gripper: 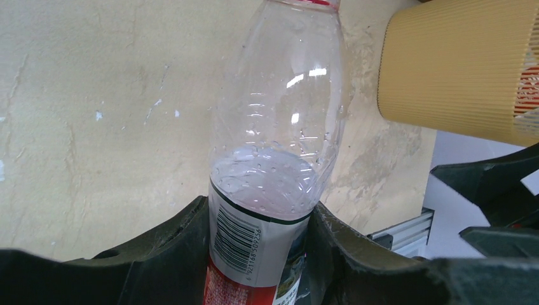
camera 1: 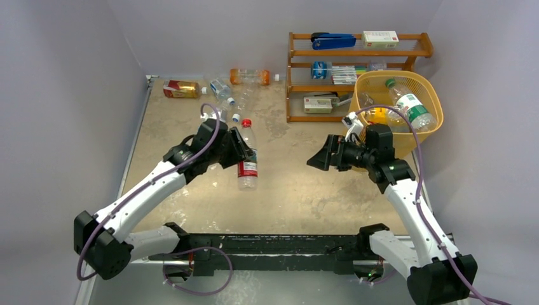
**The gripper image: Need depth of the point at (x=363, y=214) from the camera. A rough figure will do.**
54 centimetres

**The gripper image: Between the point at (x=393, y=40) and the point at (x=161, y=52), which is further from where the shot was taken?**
The point at (x=393, y=40)

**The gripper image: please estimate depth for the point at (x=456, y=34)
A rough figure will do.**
37 centimetres

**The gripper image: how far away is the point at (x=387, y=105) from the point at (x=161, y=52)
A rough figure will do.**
38 centimetres

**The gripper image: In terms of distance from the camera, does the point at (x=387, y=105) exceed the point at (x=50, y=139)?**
Yes

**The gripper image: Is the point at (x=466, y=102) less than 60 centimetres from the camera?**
Yes

